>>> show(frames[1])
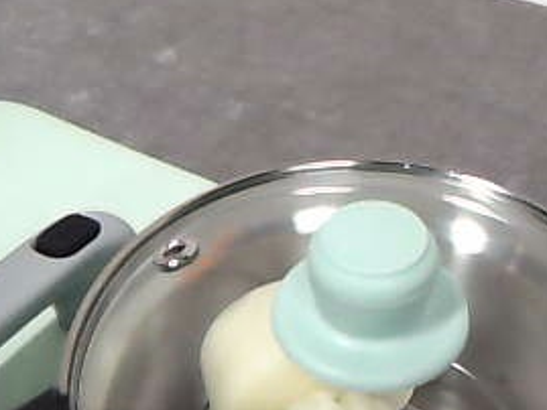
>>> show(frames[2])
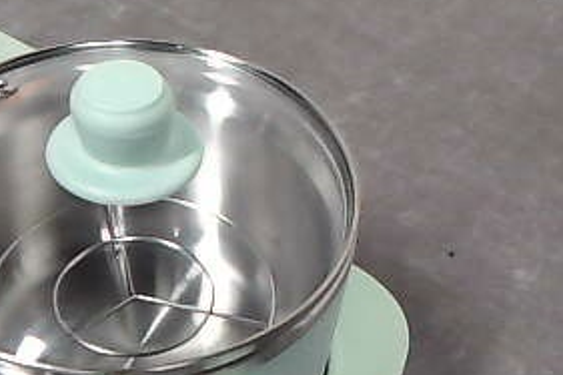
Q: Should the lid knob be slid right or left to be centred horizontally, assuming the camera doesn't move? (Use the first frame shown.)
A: left
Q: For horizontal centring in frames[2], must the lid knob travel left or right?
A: right
